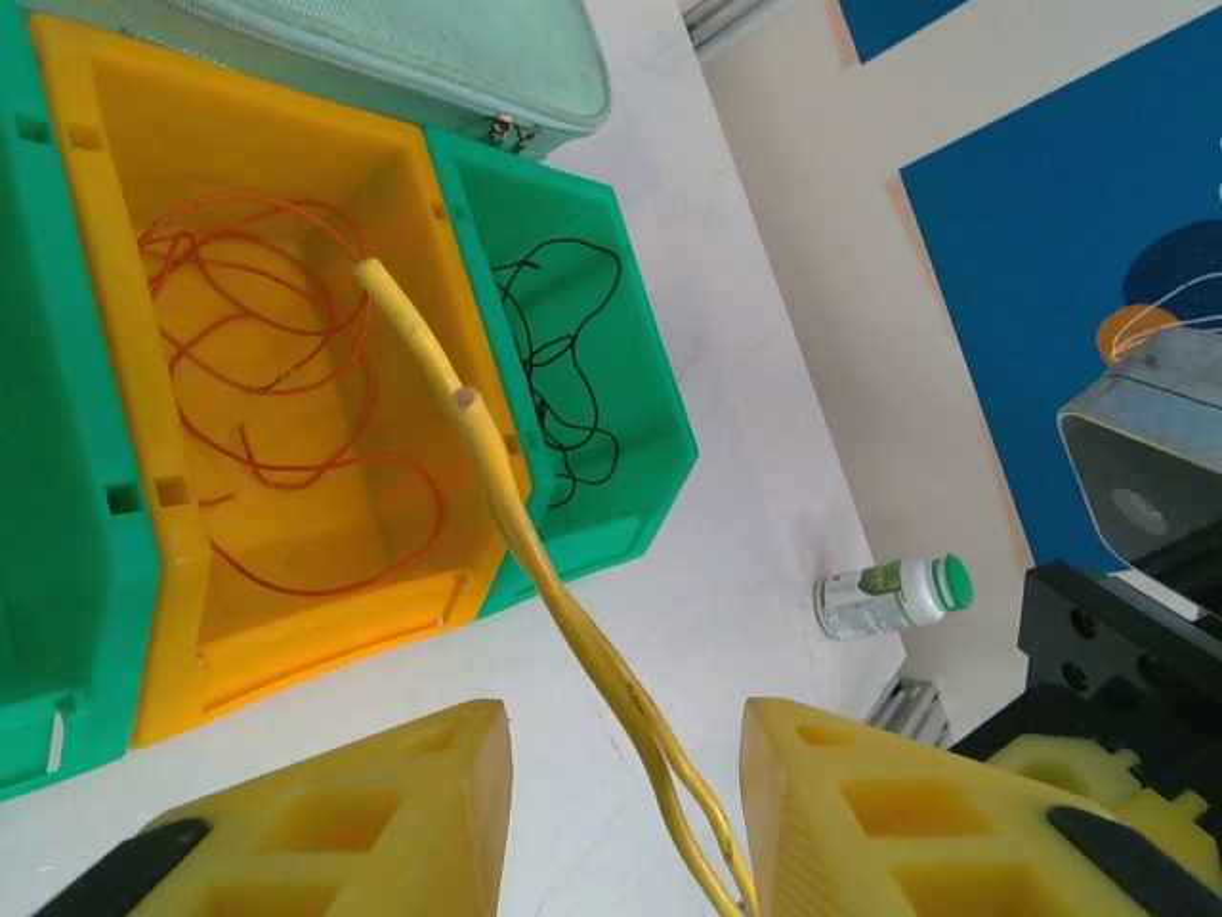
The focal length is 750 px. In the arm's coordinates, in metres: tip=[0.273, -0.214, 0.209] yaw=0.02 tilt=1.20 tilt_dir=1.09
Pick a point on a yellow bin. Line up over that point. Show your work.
Yellow bin: pixel (115, 211)
Spot straight below the gripper: (75, 813)
Gap right in the image ≈ -0.057 m (as if seen from straight overhead; perspective puts the point's pixel right of the landing spot)
Gap up in the image ≈ 0.124 m
Image right, in the arm's axes = (cos(yaw), sin(yaw)) = (cos(0.02), sin(0.02)) = (1.000, 0.020)
Image up, in the arm's axes = (-sin(yaw), cos(yaw)) = (-0.020, 1.000)
Move = gap right · image right + gap up · image up = -0.057 · (1.000, 0.020) + 0.124 · (-0.020, 1.000) = (-0.059, 0.123) m
Goal = tip + move = (0.273, -0.214) + (-0.059, 0.123) = (0.214, -0.091) m
Length of the move = √((-0.059)² + 0.123²) = 0.136 m
Lined up before moving (within 0.02 m)? 0.136 ≥ 0.02, so no
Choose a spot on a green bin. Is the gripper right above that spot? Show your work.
Green bin: pixel (659, 451)
Spot straight below the gripper: (75, 813)
Gap right in the image ≈ 0.181 m
Gap up in the image ≈ 0.165 m
Image right, in the arm's axes = (cos(yaw), sin(yaw)) = (cos(0.02), sin(0.02)) = (1.000, 0.020)
Image up, in the arm's axes = (-sin(yaw), cos(yaw)) = (-0.020, 1.000)
Move = gap right · image right + gap up · image up = 0.181 · (1.000, 0.020) + 0.165 · (-0.020, 1.000) = (0.178, 0.169) m
Goal = tip + move = (0.273, -0.214) + (0.178, 0.169) = (0.451, -0.045) m
Length of the move = √(0.178² + 0.169²) = 0.245 m
Lined up (within 0.02 m)? 0.245 ≥ 0.02, so no
